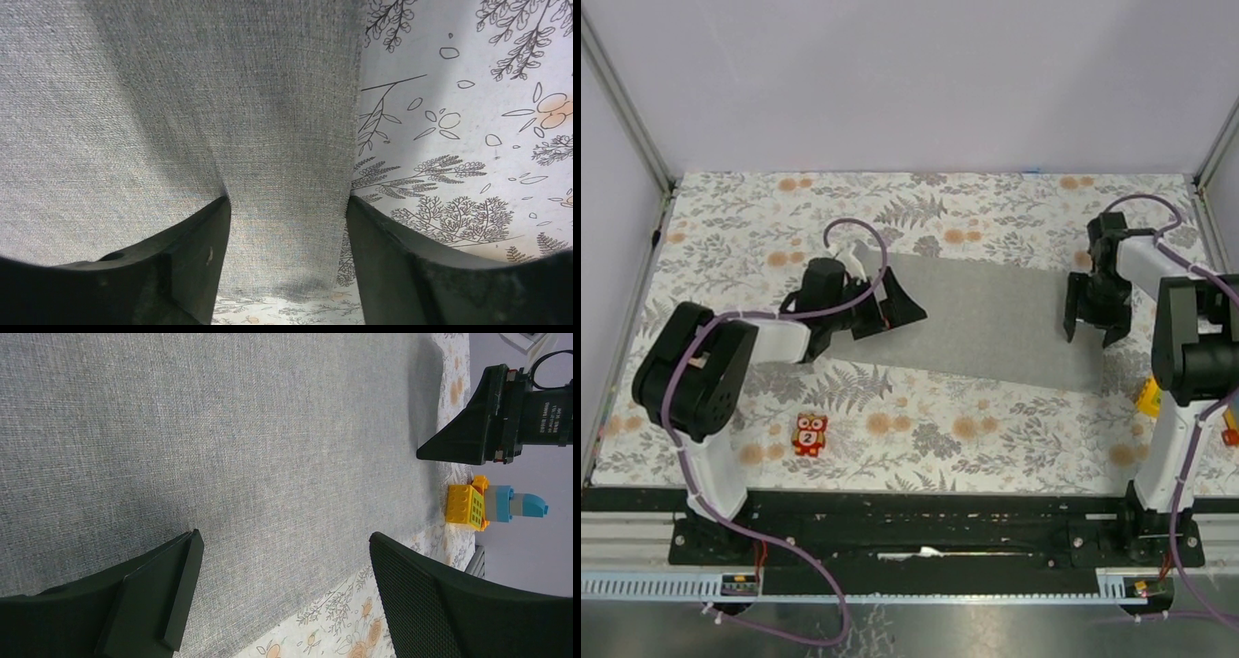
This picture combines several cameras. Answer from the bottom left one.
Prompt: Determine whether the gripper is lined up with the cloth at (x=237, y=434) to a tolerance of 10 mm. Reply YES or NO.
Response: NO

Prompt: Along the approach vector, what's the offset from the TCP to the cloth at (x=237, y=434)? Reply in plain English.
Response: The approach-axis offset between the TCP and the cloth at (x=237, y=434) is 60 mm.

